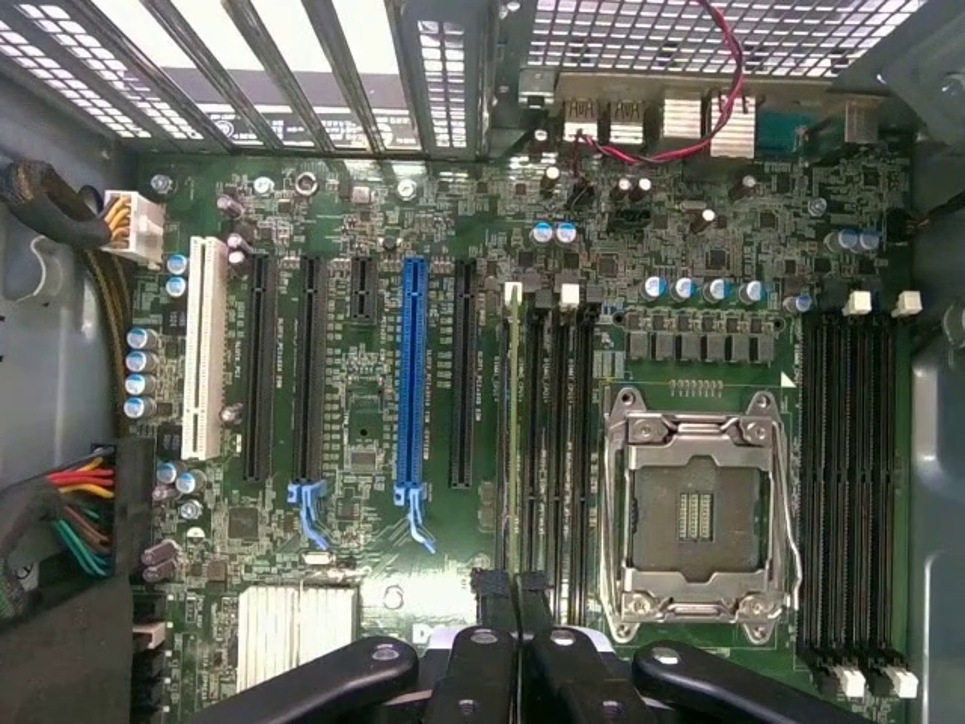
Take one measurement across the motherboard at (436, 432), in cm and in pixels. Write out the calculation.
Actual size ≈ 32.2 cm
Endpoints: (137, 432), (908, 432)
Size in the image = 908 - 137 = 771 px
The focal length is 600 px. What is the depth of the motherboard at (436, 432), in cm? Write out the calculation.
Distance = focal length * actual size / size in the image = 600 * 32.2 / 771 = 25.1 cm
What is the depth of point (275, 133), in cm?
22.9
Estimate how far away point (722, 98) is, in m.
0.220
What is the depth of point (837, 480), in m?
0.243
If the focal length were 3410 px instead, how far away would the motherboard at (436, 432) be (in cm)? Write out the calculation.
Distance = focal length * actual size / size in the image = 3410 * 32.2 / 771 = 142.4 cm
